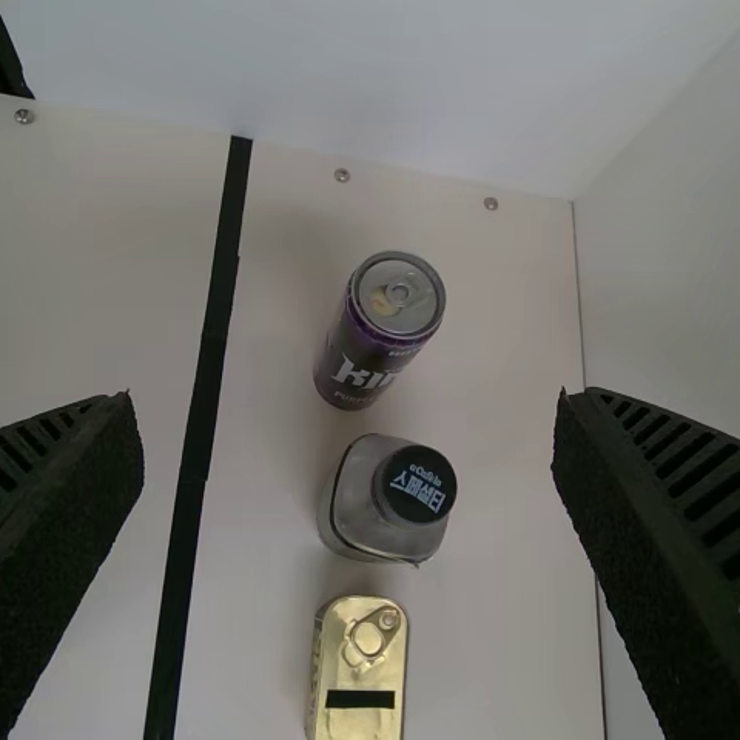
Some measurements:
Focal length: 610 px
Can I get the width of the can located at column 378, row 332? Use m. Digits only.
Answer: 0.051
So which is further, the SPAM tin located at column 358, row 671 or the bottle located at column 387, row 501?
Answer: SPAM tin
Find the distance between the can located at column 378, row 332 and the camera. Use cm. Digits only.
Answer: 33.2
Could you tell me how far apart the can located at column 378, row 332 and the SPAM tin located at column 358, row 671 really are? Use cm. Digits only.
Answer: 21.0
